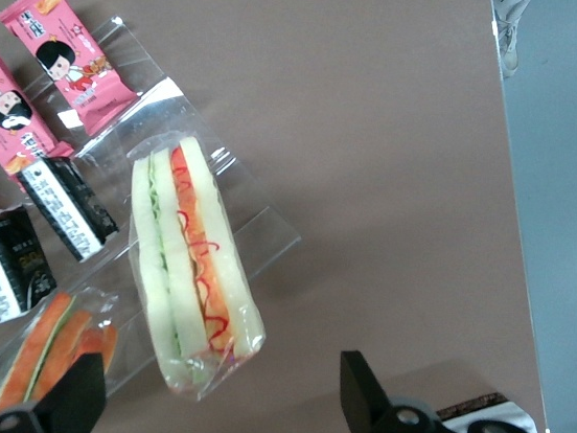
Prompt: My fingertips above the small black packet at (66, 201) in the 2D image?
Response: No.

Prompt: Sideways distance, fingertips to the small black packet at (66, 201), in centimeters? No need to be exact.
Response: 12 cm to the left, approximately.

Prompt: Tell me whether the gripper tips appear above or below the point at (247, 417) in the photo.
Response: In the photo, the gripper tips are above the point at (247, 417).

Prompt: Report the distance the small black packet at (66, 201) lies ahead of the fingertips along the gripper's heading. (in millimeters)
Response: Approx. 126 mm.

